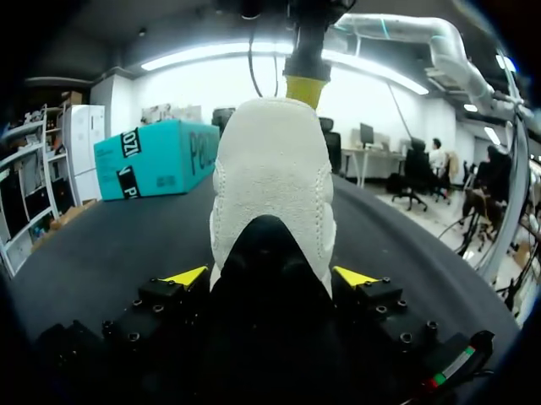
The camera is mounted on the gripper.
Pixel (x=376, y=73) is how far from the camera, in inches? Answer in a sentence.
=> Relative to the camera, pixel (x=376, y=73) sits at a depth of 96.4 in.
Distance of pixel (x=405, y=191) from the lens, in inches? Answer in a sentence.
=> Seen from the camera, pixel (x=405, y=191) lies at a depth of 99.9 in.
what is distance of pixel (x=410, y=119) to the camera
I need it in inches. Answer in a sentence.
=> The camera is separated from pixel (x=410, y=119) by 111.0 in.
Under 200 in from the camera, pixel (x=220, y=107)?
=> Yes
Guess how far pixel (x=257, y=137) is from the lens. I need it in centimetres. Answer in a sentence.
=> Seen from the camera, pixel (x=257, y=137) lies at a depth of 7.9 cm.
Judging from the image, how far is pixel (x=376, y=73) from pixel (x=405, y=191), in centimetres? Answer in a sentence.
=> The real-world distance between pixel (x=376, y=73) and pixel (x=405, y=191) is approximately 251.8 cm.
